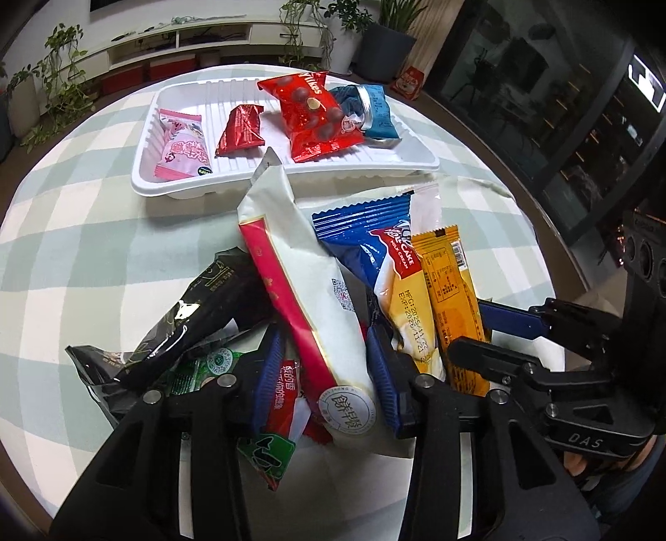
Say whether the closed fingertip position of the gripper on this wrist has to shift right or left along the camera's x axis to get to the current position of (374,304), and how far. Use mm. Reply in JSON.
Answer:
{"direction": "right", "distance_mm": 26}

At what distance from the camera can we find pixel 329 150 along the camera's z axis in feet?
0.768

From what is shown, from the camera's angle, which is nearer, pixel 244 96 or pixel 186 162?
pixel 186 162

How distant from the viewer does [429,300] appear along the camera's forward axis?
5.24 inches

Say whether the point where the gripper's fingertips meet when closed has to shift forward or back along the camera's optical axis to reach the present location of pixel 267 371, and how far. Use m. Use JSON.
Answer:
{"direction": "back", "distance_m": 0.045}

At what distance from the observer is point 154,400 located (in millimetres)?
61

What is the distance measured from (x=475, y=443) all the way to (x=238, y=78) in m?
0.365

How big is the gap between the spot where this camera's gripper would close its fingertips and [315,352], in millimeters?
30

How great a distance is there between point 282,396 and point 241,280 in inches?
2.35

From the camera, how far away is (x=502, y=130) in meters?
1.620

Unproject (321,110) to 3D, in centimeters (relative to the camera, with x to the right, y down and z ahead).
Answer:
(-0.2, -14.8, 21.0)

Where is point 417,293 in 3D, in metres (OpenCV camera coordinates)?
(0.050, 0.014, 0.131)

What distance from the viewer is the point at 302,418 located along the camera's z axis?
0.100 m

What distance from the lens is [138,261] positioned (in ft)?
0.455

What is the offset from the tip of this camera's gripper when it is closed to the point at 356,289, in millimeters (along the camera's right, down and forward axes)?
(17, -23, 5)

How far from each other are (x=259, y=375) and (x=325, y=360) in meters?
0.029

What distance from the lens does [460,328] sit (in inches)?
5.36

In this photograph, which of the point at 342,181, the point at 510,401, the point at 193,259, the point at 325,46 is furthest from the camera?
the point at 325,46

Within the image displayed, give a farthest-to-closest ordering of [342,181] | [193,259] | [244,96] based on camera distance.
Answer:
[244,96]
[342,181]
[193,259]

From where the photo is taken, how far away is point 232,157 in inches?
8.19

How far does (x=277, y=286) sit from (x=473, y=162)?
36.8 cm

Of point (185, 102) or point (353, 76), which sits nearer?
point (185, 102)

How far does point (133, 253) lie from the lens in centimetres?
14.0

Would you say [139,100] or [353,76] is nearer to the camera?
[139,100]

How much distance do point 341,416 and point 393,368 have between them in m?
0.029

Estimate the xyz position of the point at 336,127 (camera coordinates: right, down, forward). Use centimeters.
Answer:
(1.2, -13.5, 22.4)

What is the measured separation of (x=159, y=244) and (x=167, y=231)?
1.1cm
